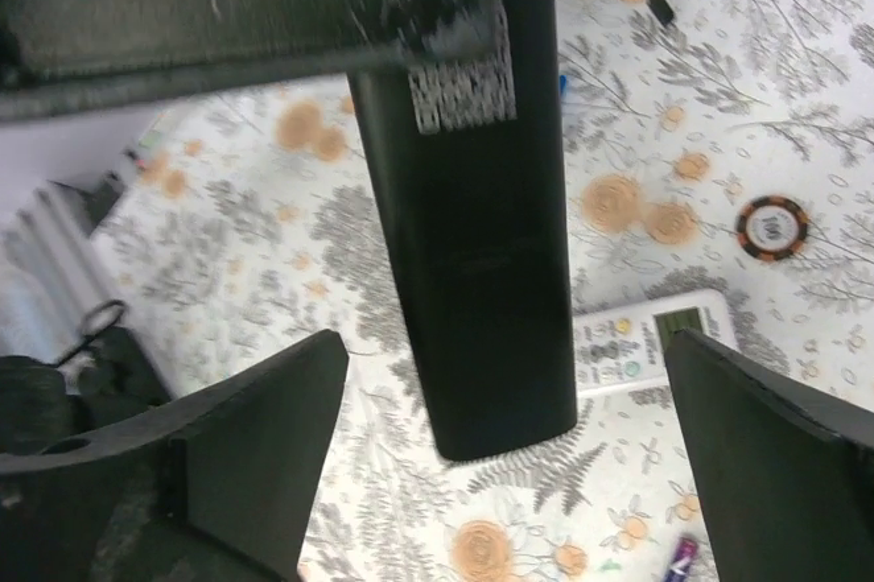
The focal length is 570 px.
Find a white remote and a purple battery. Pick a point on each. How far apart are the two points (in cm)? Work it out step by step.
White remote: at (621, 337), depth ≈ 33.3 cm
Purple battery: at (687, 545), depth ≈ 31.7 cm
Offset in the image plane ≈ 12.0 cm
Depth offset = 33.3 - 31.7 = 1.6 cm
Total distance = √(offset in the image plane² + depth offset²) = √(12.0² + 1.6²) = 12.1 cm
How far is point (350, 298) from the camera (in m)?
0.43
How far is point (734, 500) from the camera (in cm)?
10.7
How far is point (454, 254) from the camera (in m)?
0.12
